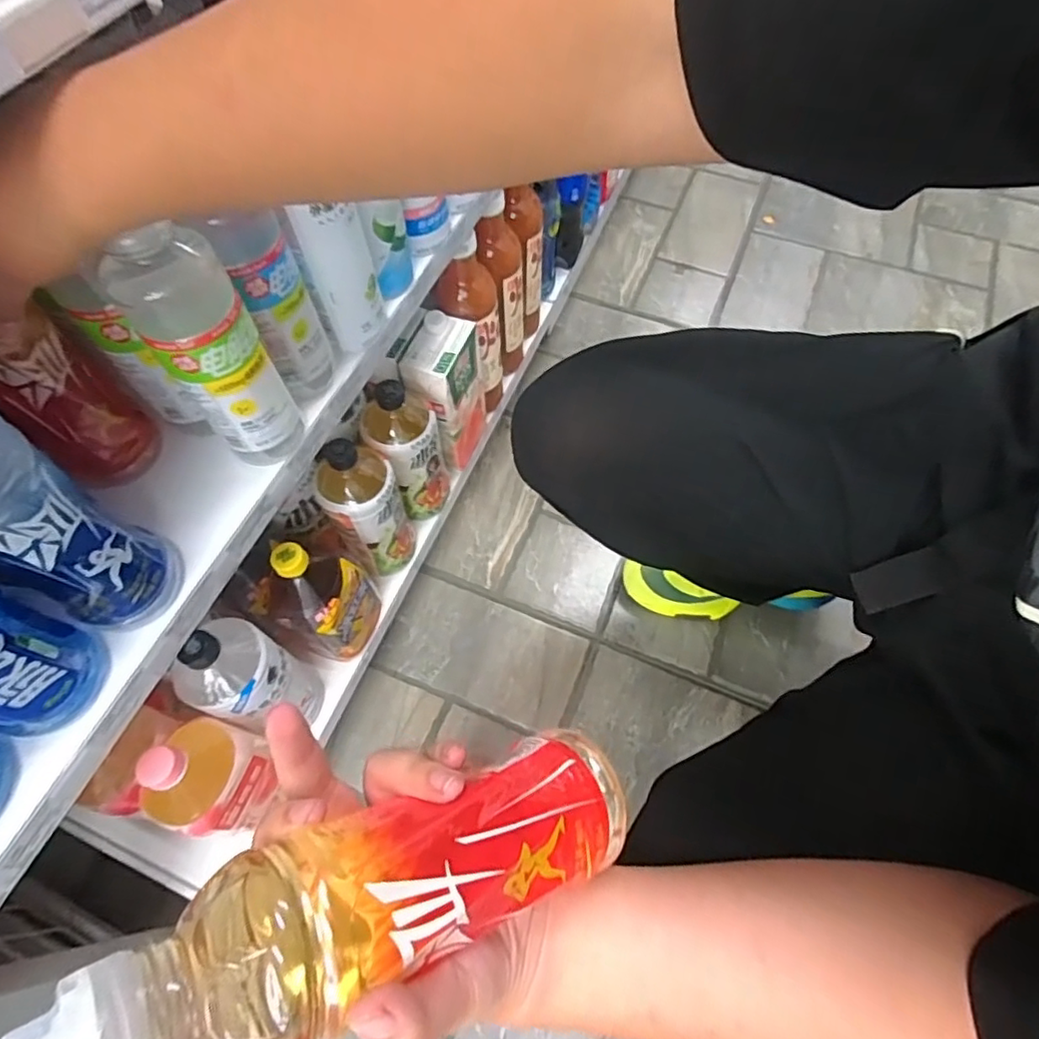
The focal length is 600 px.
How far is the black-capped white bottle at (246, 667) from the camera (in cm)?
57.5
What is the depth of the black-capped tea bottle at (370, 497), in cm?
67.7
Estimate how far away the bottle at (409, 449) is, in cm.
71.1
